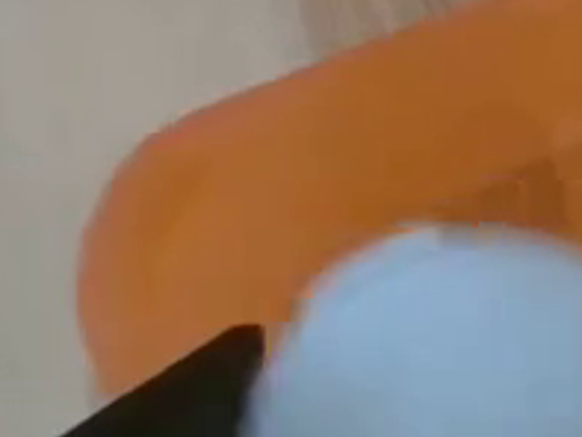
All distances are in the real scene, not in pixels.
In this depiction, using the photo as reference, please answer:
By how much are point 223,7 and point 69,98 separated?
0.034 metres

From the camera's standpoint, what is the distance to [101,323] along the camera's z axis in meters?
0.179

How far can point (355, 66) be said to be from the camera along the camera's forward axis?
17.8 centimetres

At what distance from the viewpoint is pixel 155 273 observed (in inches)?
7.06

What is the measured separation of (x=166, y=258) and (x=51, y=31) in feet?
0.168

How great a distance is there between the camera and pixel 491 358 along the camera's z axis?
0.242 feet

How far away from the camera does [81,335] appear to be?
180 millimetres

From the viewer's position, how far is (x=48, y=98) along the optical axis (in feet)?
0.619

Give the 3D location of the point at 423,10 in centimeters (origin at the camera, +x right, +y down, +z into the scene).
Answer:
(2.6, -4.0, 18.0)

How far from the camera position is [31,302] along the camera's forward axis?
182 mm

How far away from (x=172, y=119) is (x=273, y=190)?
24mm

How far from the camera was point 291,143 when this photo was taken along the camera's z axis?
0.586 feet

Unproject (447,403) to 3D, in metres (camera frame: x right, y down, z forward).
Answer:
(0.012, 0.014, 0.073)

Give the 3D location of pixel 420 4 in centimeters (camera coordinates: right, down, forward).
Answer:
(2.5, -4.1, 18.0)

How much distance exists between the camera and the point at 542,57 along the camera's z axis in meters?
0.174
